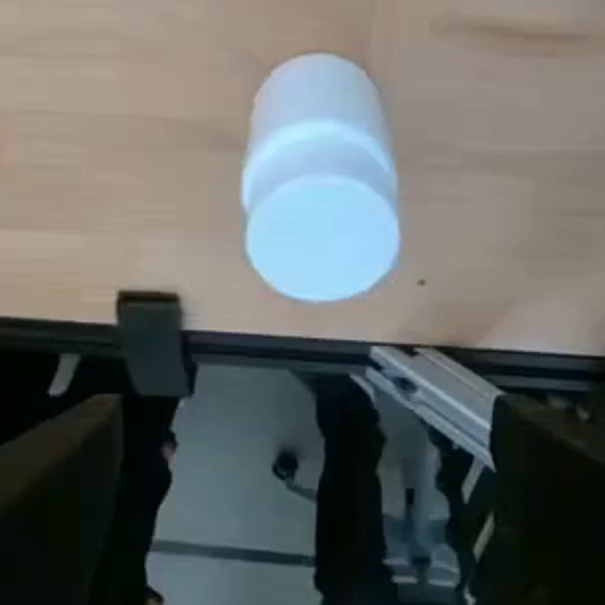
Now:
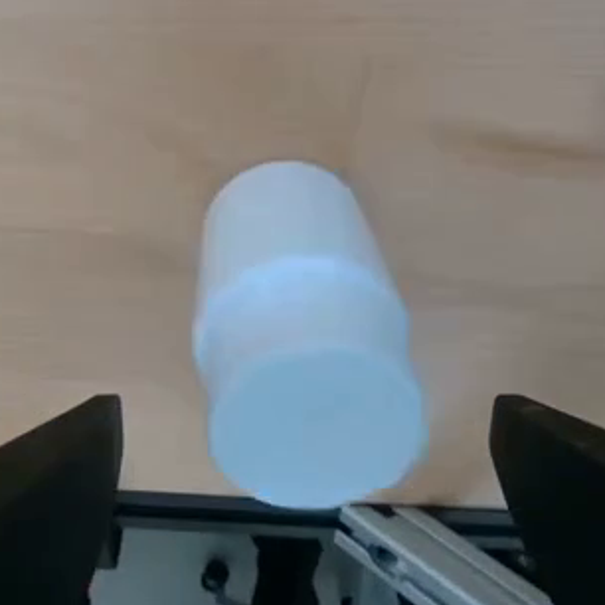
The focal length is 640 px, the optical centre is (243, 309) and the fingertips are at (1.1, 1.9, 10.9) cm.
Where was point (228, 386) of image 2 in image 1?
[260, 208]
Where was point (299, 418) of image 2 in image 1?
[313, 232]
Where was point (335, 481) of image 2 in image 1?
[333, 276]
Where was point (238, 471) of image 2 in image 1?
[274, 274]
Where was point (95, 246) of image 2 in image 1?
[174, 129]
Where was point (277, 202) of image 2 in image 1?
[304, 84]
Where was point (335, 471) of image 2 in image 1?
[333, 267]
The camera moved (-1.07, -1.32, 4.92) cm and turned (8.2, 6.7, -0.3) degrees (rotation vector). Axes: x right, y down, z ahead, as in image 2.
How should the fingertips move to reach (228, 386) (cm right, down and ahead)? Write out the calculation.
In image 1: (260, 208)
Lens distortion: small
With the camera's turn undone = (260, 208) rotated by (-8.2, -6.7, 0.3) degrees = (185, 300)
Disparity in y = 300 - 386 = -86 px
Pixels from centre = 300 - 309 = -9 px
Depth = (focal length * move down - pixels from centre * move ahead) / disparity = (640 * (-1.32) - (-9) * 4.92) / (-86) = (-844.8 - (-44.28)) / (-86) = -800.52 / (-86) = 9.3 cm
Right of the camera = (x - centre x) * depth / focal length = (228 - 243) * 9.3 / 640 = -0.2 cm
Down from the camera = (y - centre y) * depth / focal length = (386 - 309) * 9.3 / 640 = 1.1 cm
Offset = (right, down, depth) - fingertips = (-0.2, 1.1, 9.3) - (1.1, 1.9, 10.9) = (-1.3, -0.8, -1.6) cm
Would the fingertips close on that exact spot? maybe
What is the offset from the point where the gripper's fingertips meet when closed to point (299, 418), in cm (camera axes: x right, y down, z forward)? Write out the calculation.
In image 1: (313, 232)
Lens distortion: small
With the camera's turn undone = (313, 232) rotated by (-8.2, -6.7, 0.3) degrees = (238, 324)
Disparity in y = 324 - 418 = -94 px
Pixels from centre = 324 - 309 = 15 px
Depth = (focal length * move down - pixels from centre * move ahead) / disparity = (640 * (-1.32) - 15 * 4.92) / (-94) = (-844.8 - 73.8) / (-94) = -918.6 / (-94) = 9.8 cm
Right of the camera = (x - centre x) * depth / focal length = (299 - 243) * 9.8 / 640 = 0.9 cm
Down from the camera = (y - centre y) * depth / focal length = (418 - 309) * 9.8 / 640 = 1.7 cm
Offset = (right, down, depth) - fingertips = (0.9, 1.7, 9.8) - (1.1, 1.9, 10.9) = (-0.2, -0.2, -1.1) cm
Would the fingertips close on that exact spot? yes
